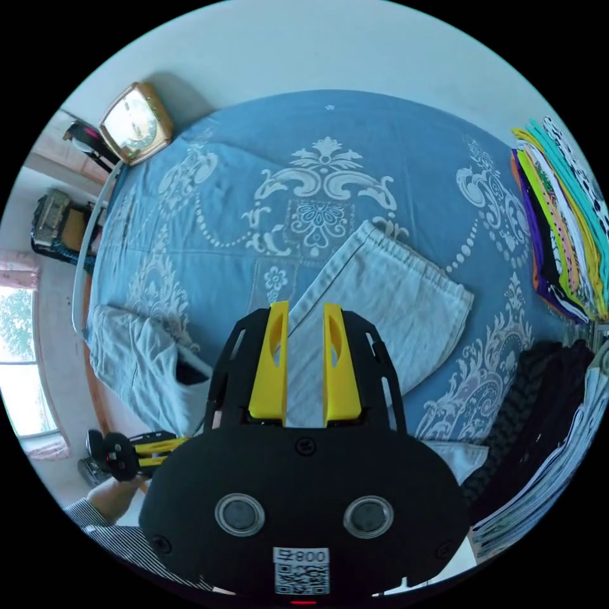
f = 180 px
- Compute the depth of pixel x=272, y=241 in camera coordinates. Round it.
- The depth is 0.32 metres.
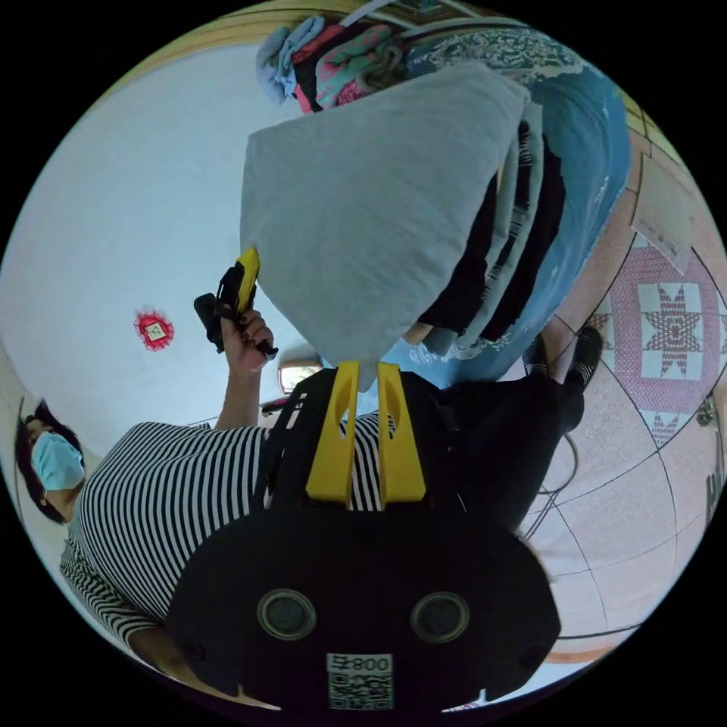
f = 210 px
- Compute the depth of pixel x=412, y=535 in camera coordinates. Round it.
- The depth is 0.04 metres.
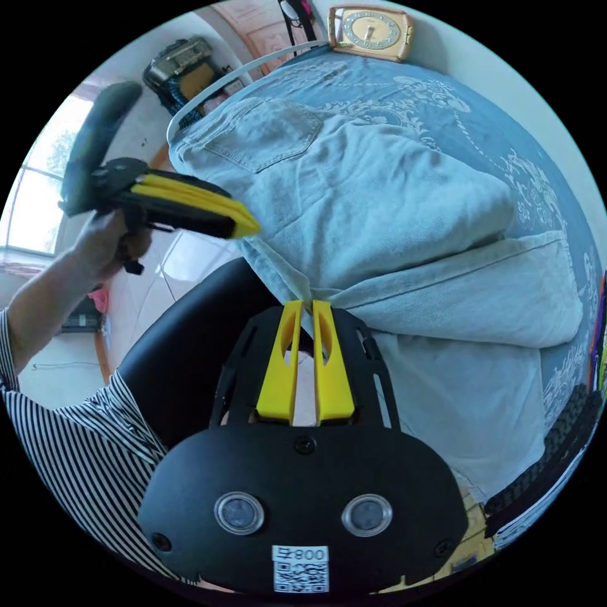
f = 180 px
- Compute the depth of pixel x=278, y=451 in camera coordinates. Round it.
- The depth is 0.04 metres.
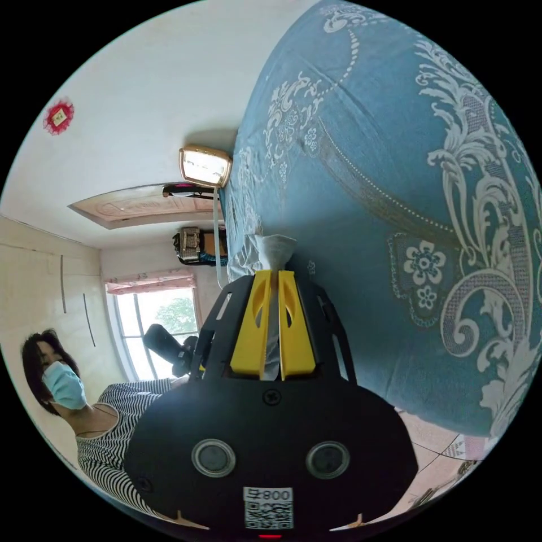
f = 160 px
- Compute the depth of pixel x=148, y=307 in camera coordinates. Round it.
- The depth is 3.23 metres.
